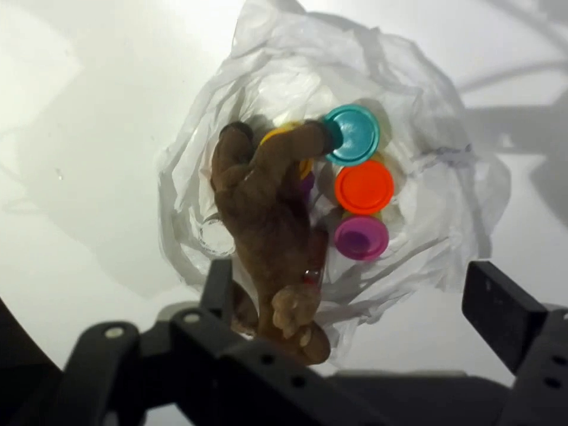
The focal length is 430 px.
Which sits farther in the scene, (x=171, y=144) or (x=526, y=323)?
(x=171, y=144)

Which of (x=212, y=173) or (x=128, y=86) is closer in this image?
(x=212, y=173)

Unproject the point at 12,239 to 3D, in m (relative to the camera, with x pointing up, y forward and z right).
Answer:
(-0.036, 0.575, -0.368)

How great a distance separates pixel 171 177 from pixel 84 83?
14.5 centimetres

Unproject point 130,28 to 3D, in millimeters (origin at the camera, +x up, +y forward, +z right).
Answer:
(178, 416, -149)

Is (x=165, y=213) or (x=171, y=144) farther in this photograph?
(x=171, y=144)

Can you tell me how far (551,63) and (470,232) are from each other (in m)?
0.154

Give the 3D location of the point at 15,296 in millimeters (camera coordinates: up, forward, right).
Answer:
(-123, 627, -398)

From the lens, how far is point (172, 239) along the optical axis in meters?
0.426

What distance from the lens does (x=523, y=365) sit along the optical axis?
92mm

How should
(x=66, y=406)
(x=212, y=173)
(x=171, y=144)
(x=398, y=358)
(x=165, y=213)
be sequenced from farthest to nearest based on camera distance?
(x=398, y=358), (x=171, y=144), (x=165, y=213), (x=212, y=173), (x=66, y=406)

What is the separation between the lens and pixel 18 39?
441 mm

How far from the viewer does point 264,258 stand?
0.350m

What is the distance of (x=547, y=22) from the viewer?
1.172 feet

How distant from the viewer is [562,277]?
1.508 feet

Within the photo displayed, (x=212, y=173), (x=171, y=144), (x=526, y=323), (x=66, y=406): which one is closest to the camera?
(x=66, y=406)

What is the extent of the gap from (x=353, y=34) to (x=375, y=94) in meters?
0.058

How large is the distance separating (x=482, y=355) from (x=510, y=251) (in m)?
0.149

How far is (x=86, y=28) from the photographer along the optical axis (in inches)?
16.64

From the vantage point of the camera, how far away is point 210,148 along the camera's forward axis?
1.339 feet

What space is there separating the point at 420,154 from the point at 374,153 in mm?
41

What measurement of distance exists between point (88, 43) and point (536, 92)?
0.421 meters

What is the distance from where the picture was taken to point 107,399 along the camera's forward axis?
0.084m
